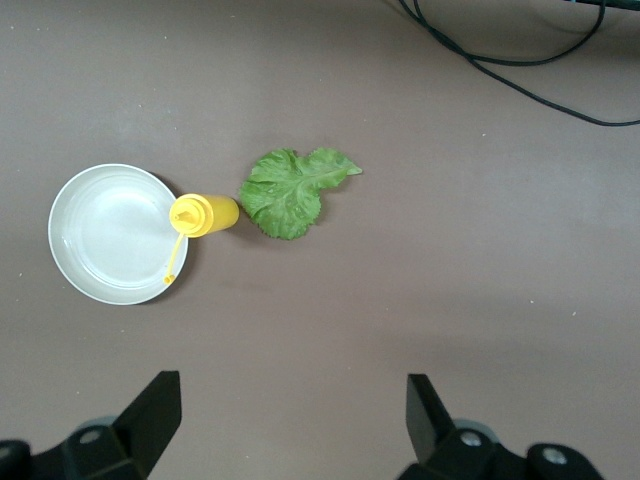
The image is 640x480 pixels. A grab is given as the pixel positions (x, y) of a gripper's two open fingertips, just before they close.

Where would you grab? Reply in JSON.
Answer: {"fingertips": [[194, 184], [202, 245]]}

